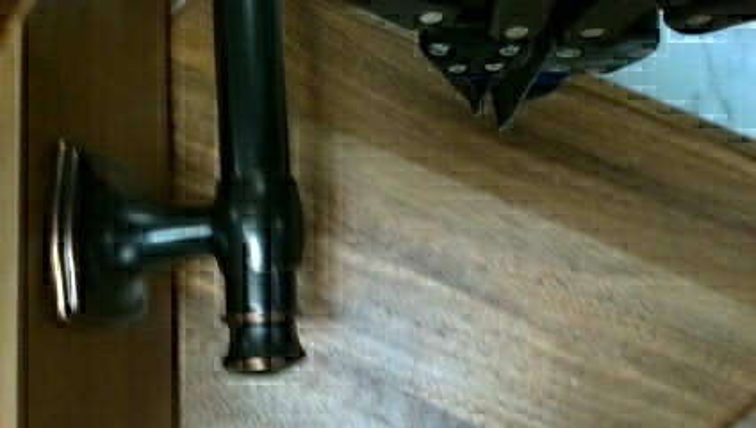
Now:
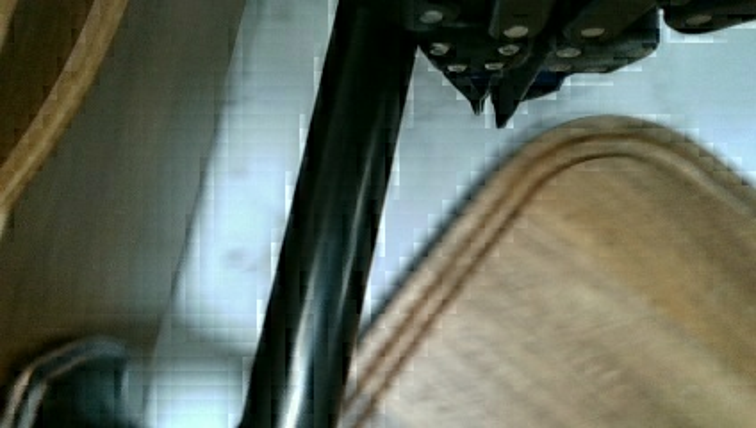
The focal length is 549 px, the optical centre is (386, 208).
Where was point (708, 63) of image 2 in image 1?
out of view
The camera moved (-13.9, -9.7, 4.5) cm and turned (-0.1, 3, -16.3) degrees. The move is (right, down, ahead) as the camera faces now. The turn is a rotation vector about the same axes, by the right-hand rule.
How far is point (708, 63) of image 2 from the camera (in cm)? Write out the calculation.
In image 1: out of view, so can't triangulate
Depth by eye ≈ 21.8 cm
